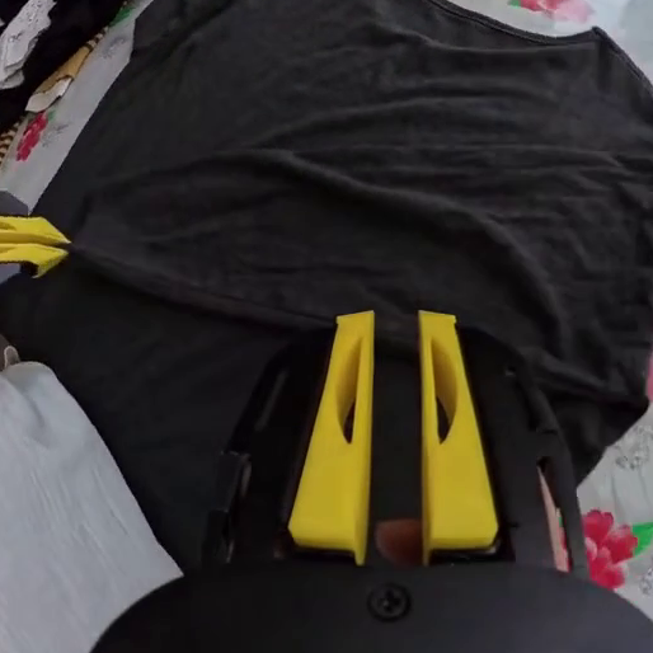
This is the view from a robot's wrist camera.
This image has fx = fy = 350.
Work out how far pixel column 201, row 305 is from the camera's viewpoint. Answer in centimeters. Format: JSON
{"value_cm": 24.4}
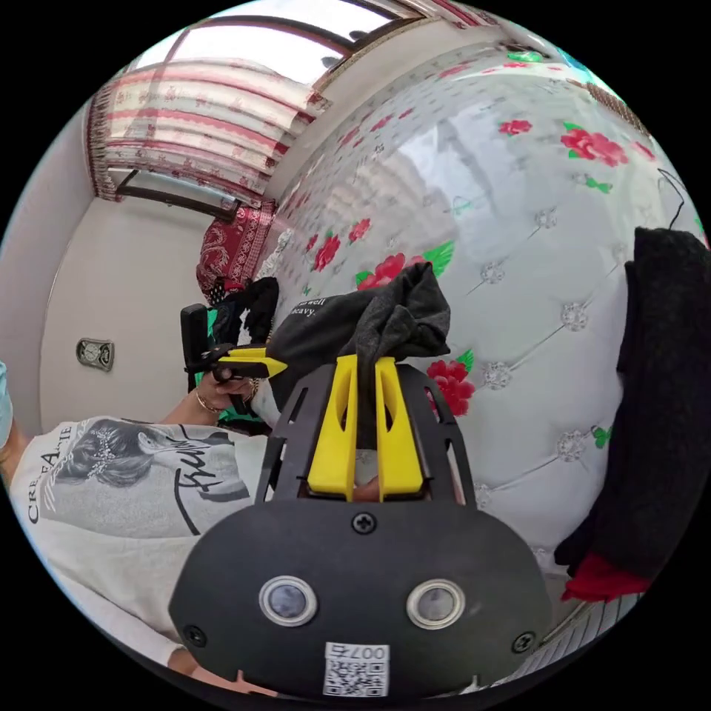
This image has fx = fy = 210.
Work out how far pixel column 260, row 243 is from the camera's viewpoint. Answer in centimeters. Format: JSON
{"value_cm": 180.0}
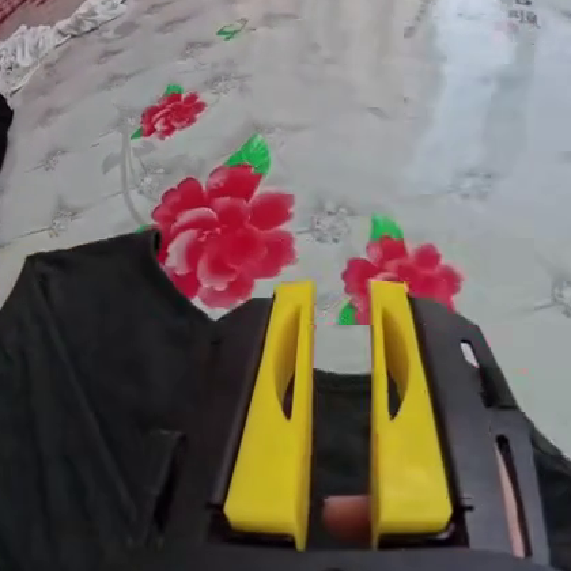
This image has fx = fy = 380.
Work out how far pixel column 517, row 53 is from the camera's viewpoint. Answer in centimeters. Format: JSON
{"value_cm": 33.4}
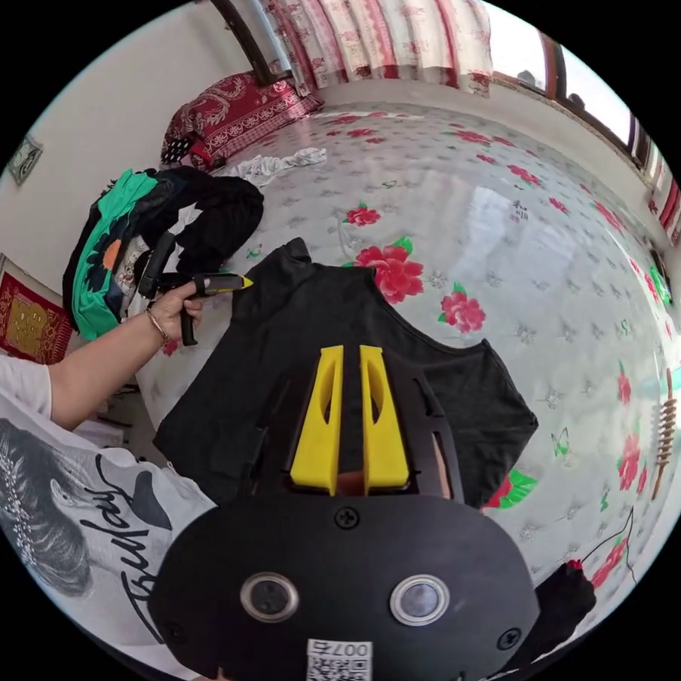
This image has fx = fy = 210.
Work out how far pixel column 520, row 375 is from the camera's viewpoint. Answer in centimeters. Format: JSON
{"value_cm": 27.7}
